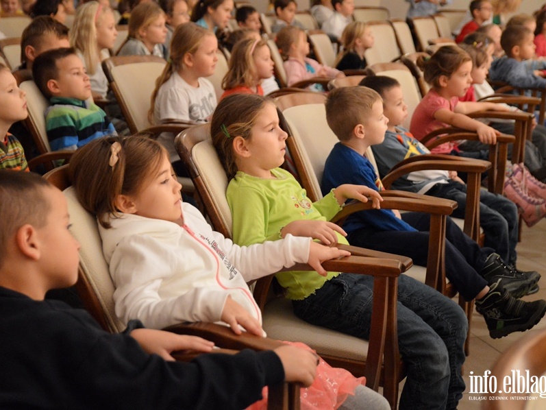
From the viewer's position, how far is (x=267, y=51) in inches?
143

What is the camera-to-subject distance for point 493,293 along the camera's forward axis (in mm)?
2174

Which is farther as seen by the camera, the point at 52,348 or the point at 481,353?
the point at 481,353

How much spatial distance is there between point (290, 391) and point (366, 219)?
3.73ft

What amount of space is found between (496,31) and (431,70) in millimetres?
2211

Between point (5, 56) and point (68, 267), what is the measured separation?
3039mm

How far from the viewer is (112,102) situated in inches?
142

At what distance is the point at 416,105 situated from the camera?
3.71 metres

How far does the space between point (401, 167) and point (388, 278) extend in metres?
1.05

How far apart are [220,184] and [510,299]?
979 mm

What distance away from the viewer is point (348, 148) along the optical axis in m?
2.35

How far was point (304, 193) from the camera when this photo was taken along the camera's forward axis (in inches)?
81.5

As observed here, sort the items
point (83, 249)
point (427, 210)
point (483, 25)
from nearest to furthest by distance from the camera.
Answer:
point (83, 249), point (427, 210), point (483, 25)

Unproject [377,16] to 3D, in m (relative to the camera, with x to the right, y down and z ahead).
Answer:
(1.20, -2.17, 8.04)

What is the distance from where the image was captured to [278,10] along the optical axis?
661 cm

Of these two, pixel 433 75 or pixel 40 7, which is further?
pixel 40 7

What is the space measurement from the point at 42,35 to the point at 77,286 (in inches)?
80.2

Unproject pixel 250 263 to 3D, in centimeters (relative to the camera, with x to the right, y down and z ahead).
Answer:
(-6, 14, 172)

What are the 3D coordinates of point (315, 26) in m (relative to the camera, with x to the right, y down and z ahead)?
(0.44, -1.85, 7.26)

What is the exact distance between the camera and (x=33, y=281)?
1.11 m

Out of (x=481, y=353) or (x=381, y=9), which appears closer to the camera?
(x=481, y=353)

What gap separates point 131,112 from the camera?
3.18 metres

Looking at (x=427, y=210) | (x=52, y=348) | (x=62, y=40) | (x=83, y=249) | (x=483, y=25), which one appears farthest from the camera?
(x=483, y=25)
